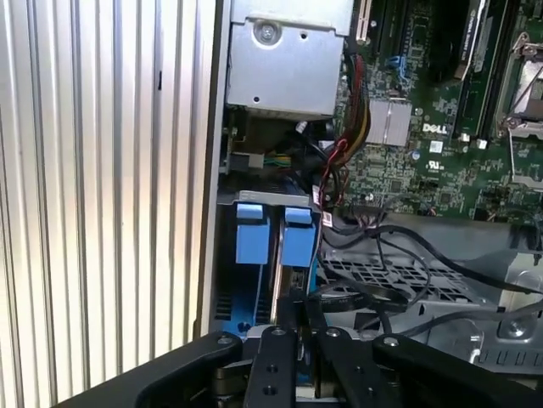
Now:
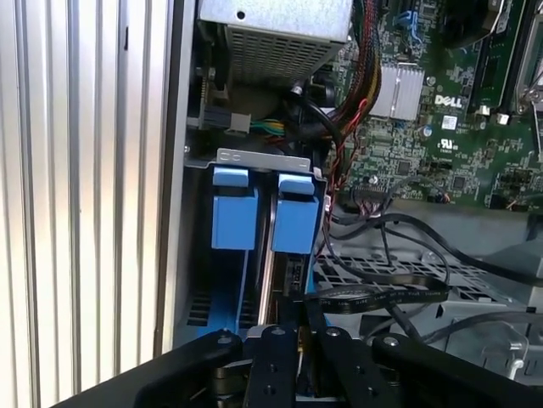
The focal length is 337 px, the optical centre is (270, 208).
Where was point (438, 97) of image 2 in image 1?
[425, 125]
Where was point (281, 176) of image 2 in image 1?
[287, 209]
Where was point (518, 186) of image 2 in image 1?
[498, 201]
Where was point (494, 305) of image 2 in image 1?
[468, 305]
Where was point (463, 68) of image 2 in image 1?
[447, 100]
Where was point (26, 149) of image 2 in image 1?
[80, 174]
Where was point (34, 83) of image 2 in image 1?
[86, 121]
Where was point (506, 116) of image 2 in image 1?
[485, 142]
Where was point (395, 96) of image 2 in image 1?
[387, 126]
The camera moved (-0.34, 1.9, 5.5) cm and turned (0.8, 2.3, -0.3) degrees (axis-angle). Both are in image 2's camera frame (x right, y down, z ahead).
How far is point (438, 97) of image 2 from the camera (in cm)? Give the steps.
Same point in image 1: (425, 125)
Lens distortion: small
Corrected for the turn = (425, 125) rotated by (-0.8, -2.3, 0.3) degrees = (409, 132)
Shift in y = 132 - 97 = 35 px
Pixels from centre = 132 - 208 = -76 px
Depth = (focal length * move down - pixels from centre * move ahead) / shift = (337 * 1.9 - (-76) * 5.5) / 35 = (640.3 - (-418)) / 35 = 1058.3 / 35 = 30.2 cm
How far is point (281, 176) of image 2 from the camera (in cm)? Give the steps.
Same point in image 1: (287, 209)
Lens distortion: small
Corrected for the turn = (287, 209) rotated by (-0.8, -2.3, 0.3) degrees = (273, 214)
Shift in y = 214 - 176 = 38 px
Pixels from centre = 214 - 208 = 6 px
Depth = (focal length * move down - pixels from centre * move ahead) / shift = (337 * 1.9 - 6 * 5.5) / 38 = (640.3 - 33) / 38 = 607.3 / 38 = 16.0 cm
